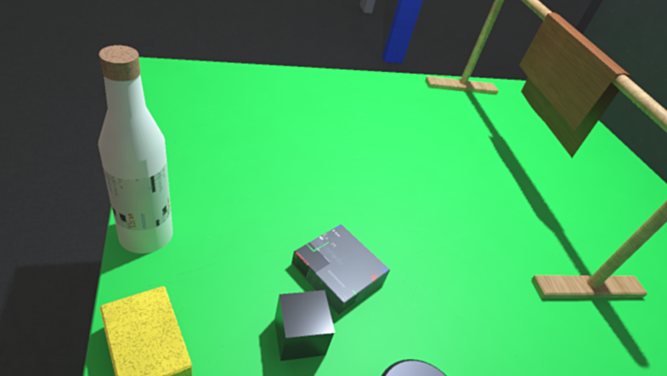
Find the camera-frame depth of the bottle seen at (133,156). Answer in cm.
41.1
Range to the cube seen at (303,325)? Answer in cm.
42.3
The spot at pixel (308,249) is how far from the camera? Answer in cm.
52.0
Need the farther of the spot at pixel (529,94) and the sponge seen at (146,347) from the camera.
spot at pixel (529,94)
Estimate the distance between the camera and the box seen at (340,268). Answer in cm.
50.9
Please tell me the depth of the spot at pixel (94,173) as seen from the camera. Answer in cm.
157.4
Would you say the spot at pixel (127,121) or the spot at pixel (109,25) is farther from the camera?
spot at pixel (109,25)
